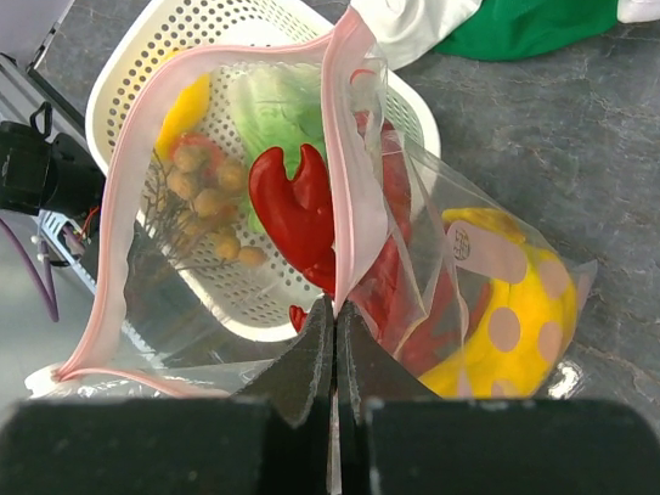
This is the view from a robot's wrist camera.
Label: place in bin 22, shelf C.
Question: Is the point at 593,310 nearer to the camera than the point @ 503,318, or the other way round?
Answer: the point @ 503,318

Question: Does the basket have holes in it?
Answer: Yes, the basket is dotted with small holes.

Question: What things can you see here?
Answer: A basket, a clear bag with a pink edge, a red claw-shaped toy, a bunch of small round fruits, a leafy piece, a spotted item and some fabric.

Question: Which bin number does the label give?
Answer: The label gives bin 22.

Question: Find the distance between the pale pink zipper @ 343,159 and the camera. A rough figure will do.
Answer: 5 inches

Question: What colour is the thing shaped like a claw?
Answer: Red.

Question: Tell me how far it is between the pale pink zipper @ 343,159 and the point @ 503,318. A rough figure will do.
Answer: 7 inches

